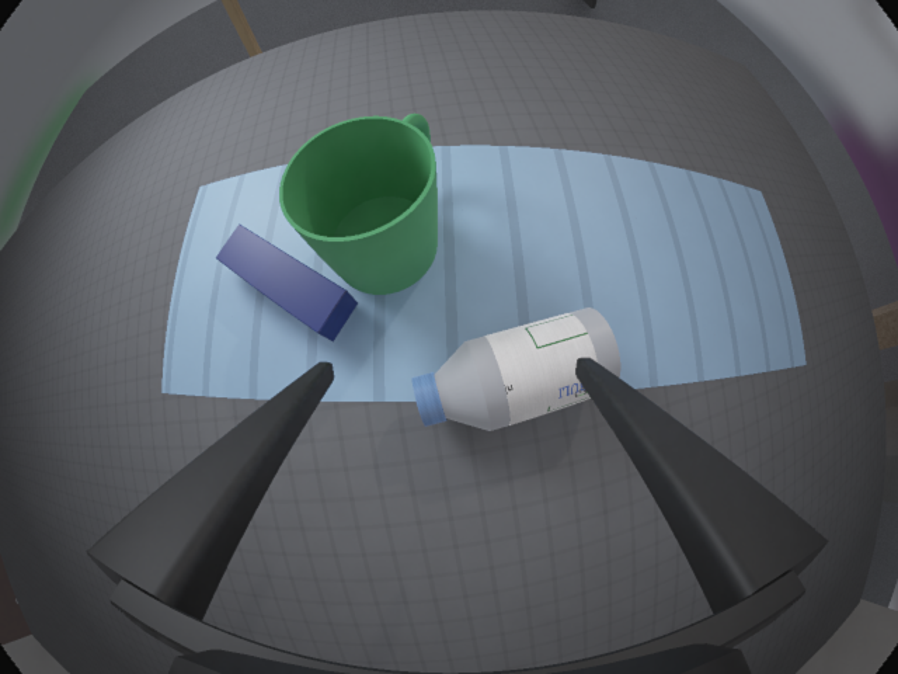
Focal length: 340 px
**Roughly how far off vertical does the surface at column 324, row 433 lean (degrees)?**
90°

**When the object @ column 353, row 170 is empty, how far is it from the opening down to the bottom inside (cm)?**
8 cm

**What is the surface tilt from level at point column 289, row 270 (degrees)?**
0°

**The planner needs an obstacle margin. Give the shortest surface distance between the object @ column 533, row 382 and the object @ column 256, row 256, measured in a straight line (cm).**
7 cm

